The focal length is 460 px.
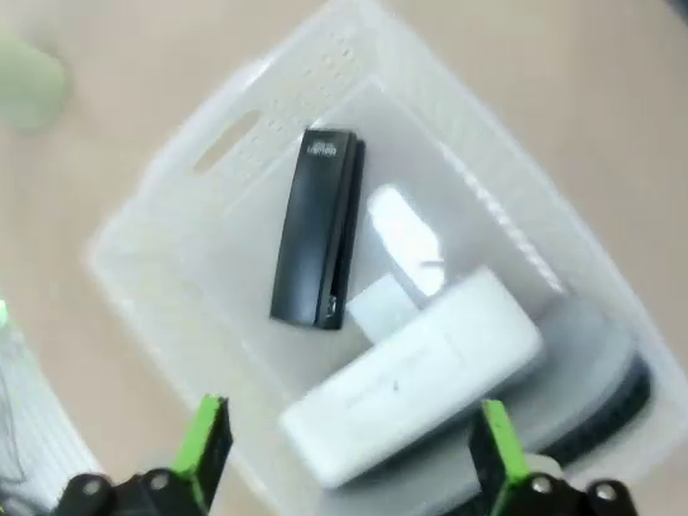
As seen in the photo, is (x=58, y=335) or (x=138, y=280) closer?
(x=138, y=280)

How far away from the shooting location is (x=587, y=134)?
255 mm

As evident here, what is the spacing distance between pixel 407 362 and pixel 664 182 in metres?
0.207

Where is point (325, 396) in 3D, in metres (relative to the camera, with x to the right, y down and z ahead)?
(-0.009, 0.070, 0.223)

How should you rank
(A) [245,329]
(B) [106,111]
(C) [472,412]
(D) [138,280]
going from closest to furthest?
(C) [472,412], (D) [138,280], (A) [245,329], (B) [106,111]

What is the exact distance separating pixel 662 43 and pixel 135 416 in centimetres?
49.0

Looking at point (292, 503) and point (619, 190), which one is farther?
point (619, 190)

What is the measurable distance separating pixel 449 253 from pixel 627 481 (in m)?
0.205

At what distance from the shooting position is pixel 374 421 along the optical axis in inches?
8.39

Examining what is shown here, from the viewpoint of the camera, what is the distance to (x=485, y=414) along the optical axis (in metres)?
0.121

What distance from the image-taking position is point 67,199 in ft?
1.121

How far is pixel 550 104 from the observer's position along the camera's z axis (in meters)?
0.260

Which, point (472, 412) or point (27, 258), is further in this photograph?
point (27, 258)

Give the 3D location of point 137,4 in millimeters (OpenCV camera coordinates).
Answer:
(-176, -221, 324)

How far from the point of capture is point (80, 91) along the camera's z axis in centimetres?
33.8

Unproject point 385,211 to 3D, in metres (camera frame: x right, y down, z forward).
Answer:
(0.026, -0.029, 0.284)

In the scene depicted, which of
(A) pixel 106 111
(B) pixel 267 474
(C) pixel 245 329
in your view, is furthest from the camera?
(A) pixel 106 111

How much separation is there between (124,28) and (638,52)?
0.402m

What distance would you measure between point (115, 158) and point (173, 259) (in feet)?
0.348

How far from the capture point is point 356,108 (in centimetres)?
28.6

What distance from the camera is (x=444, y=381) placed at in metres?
0.206

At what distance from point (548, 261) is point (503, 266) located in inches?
1.10

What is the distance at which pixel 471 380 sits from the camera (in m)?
0.203
